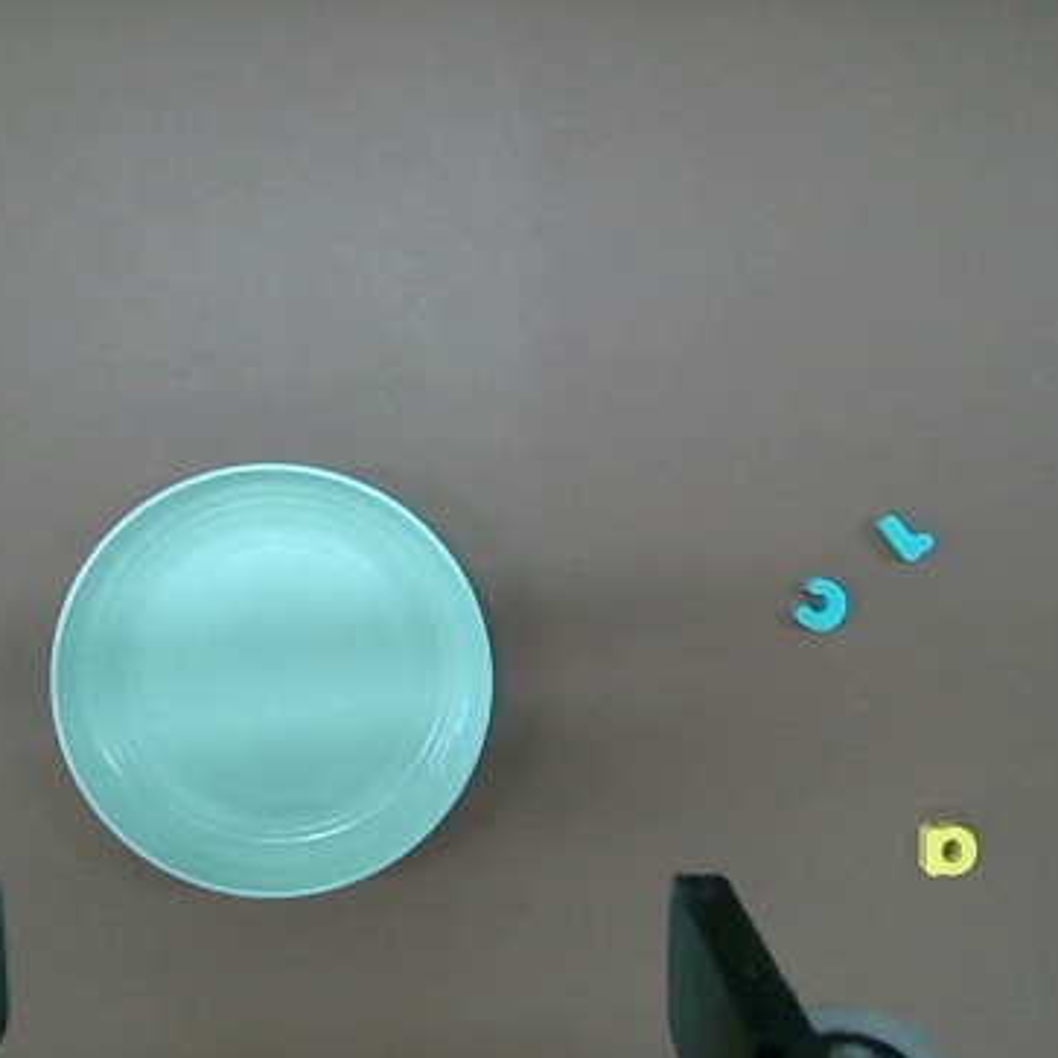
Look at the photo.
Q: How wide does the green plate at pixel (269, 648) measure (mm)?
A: 197
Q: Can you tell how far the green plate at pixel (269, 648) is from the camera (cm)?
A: 52.9
